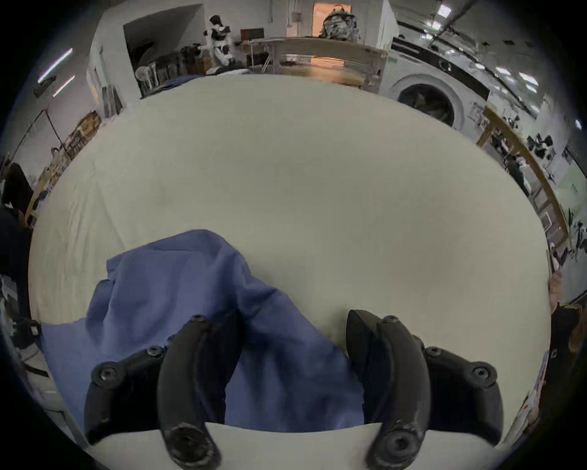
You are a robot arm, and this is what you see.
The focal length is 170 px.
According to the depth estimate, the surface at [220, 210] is 15cm from the camera.
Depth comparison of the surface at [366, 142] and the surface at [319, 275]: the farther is the surface at [366, 142].
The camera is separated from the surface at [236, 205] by 15cm.
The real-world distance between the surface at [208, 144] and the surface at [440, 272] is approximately 31cm.
